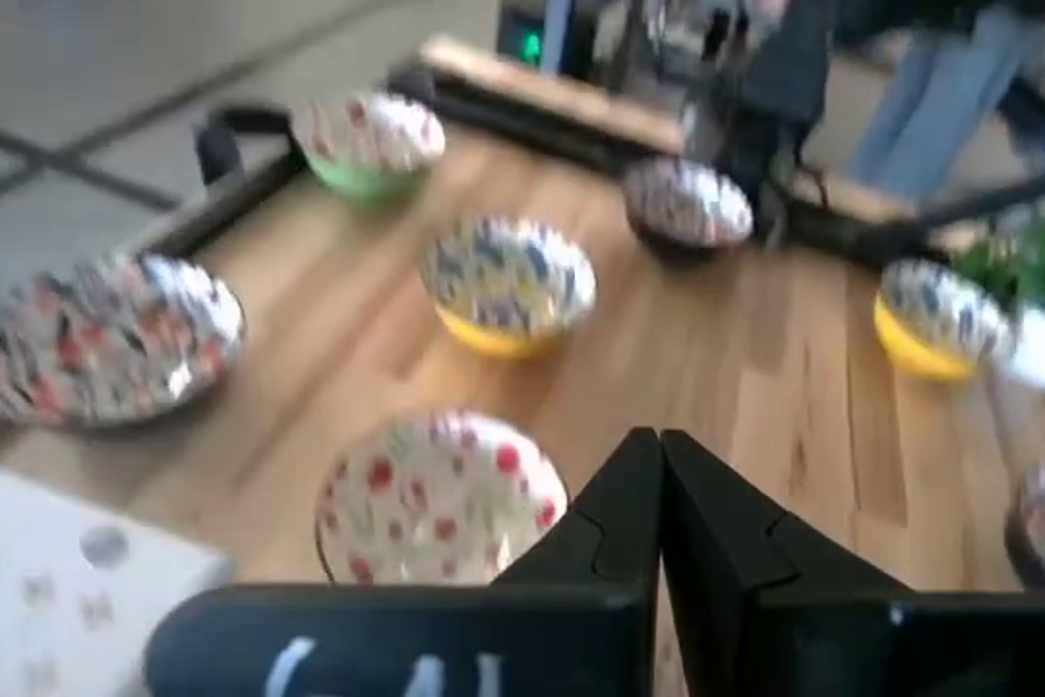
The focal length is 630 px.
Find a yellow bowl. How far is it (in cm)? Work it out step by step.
Location: (918, 359)
Edge pixels: (875, 322), (956, 380)
Size in pixels = sqrt((956 - 875)^2 + (380 - 322)^2) = 100 px
Real size: about 7.9 cm
Distance = focal length * real size / size in pixels = 630 * 7.9 / 100 = 49.8 cm
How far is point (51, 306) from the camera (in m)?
0.344
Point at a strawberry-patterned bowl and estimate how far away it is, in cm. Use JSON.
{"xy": [370, 136], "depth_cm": 55.9}
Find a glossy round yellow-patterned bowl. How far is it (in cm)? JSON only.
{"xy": [943, 326], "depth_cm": 57.1}
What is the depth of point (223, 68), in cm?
227.8
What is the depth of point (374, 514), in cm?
32.9
